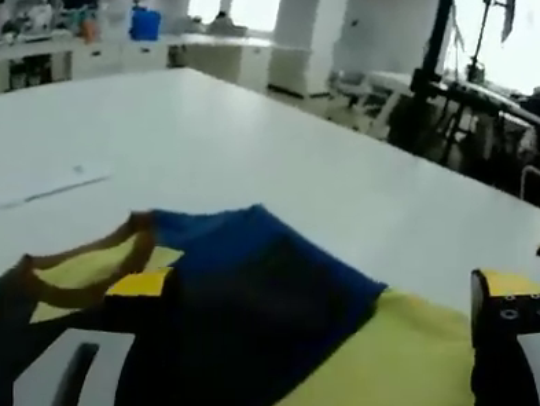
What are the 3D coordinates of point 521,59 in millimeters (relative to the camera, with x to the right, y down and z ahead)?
(3222, -1746, 2375)

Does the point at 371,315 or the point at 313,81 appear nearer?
the point at 371,315

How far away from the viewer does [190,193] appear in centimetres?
30.8

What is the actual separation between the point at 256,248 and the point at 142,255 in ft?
0.314

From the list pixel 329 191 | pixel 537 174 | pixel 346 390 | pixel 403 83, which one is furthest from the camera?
pixel 403 83

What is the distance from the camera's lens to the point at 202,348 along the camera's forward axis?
163mm

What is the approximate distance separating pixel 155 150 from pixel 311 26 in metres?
3.799

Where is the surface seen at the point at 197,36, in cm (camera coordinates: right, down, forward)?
(-88.7, -177.8, 279.9)

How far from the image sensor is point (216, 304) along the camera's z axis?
0.630 feet

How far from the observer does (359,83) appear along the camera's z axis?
2.892 m

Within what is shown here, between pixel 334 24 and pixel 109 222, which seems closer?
pixel 109 222

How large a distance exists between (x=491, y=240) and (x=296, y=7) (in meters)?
4.165

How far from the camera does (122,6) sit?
1658 millimetres

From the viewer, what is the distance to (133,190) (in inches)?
11.67

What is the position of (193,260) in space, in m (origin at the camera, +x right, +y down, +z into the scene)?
(-0.062, 0.047, 0.226)

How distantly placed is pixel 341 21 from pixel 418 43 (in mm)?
1195

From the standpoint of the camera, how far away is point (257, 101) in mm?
660

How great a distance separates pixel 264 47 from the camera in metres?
2.662

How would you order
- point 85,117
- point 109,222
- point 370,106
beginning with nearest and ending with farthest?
1. point 109,222
2. point 85,117
3. point 370,106

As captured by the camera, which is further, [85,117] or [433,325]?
[85,117]

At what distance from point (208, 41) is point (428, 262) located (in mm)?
2653

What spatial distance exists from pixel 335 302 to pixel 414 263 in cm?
9.6

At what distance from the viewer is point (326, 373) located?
0.155m
